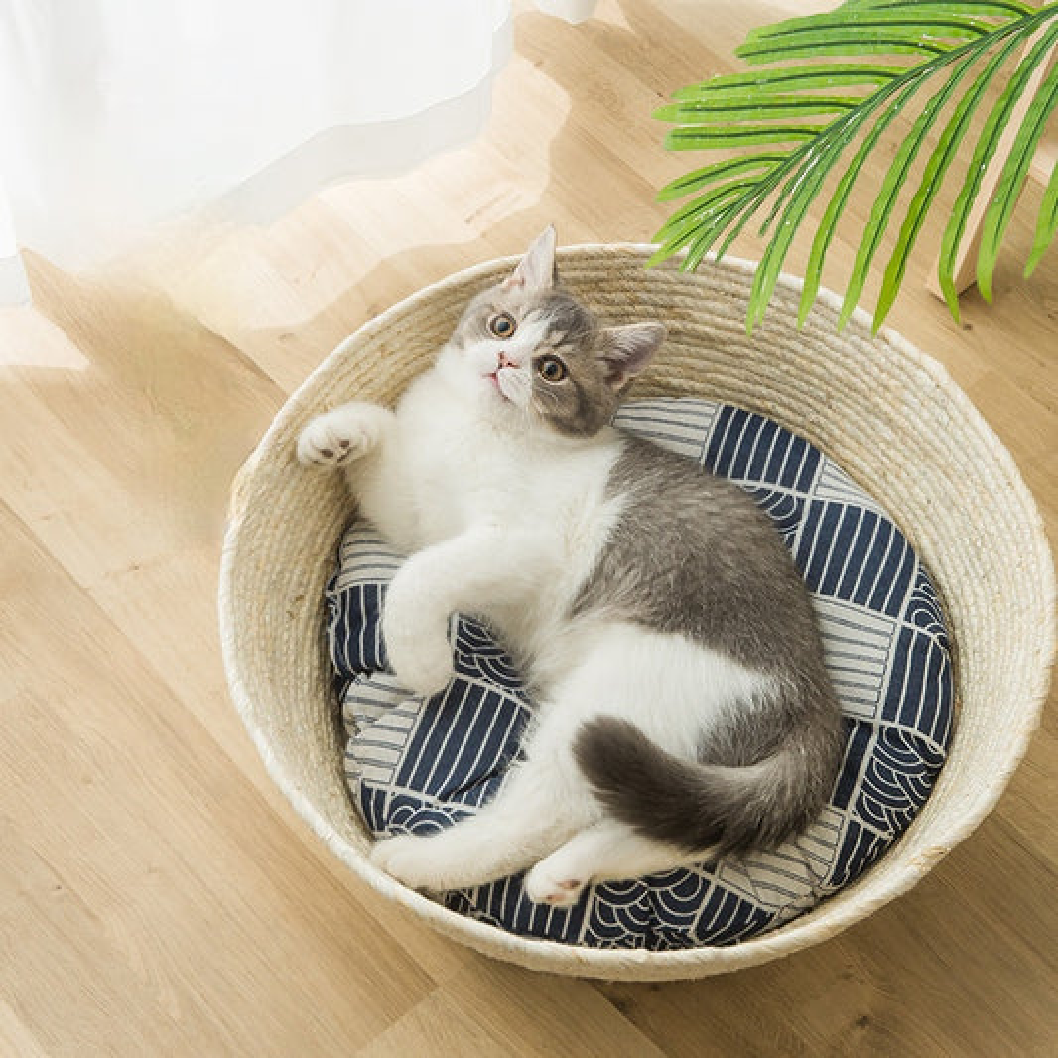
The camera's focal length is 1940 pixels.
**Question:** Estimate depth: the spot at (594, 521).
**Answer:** 38.4 inches

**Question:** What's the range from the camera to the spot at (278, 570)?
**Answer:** 39.5 inches

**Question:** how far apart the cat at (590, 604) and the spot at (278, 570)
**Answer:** 6.5 inches

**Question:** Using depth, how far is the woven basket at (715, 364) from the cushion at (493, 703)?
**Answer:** 9.6 inches

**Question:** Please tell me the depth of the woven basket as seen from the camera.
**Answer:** 42.9 inches

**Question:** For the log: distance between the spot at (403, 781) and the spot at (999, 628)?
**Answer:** 12.2 inches

